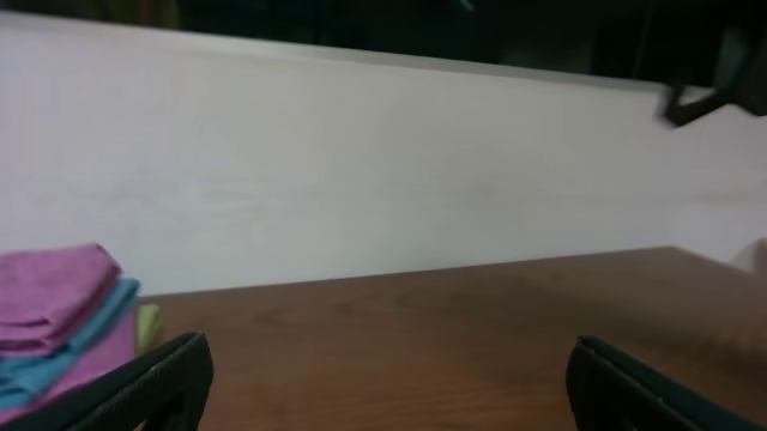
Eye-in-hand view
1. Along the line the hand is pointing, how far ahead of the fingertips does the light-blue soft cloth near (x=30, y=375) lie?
~16.2 centimetres
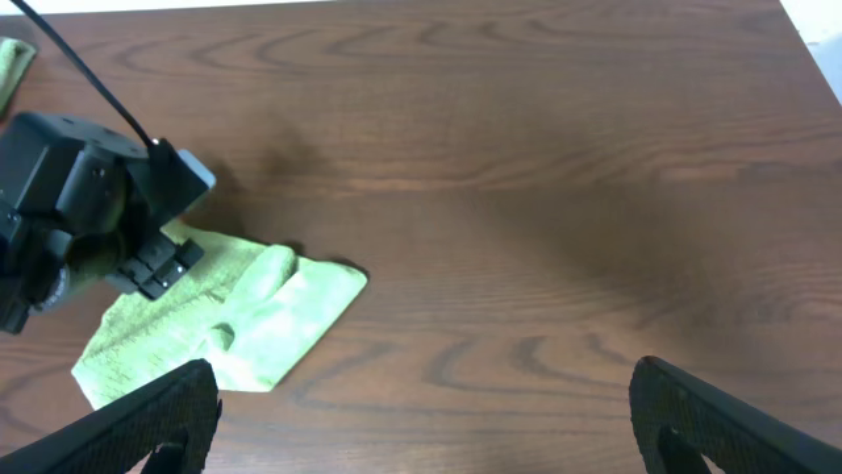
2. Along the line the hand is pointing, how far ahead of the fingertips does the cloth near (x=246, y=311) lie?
~28.6 centimetres
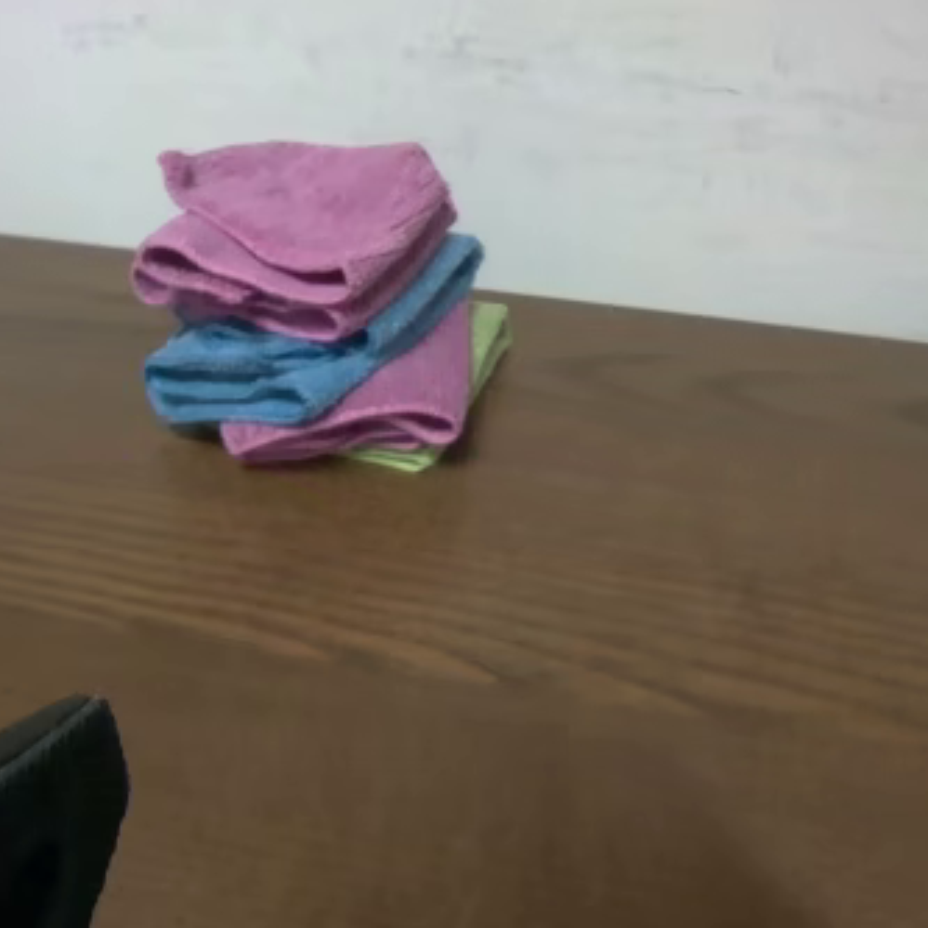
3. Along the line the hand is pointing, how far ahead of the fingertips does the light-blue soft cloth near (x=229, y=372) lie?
~30.4 centimetres
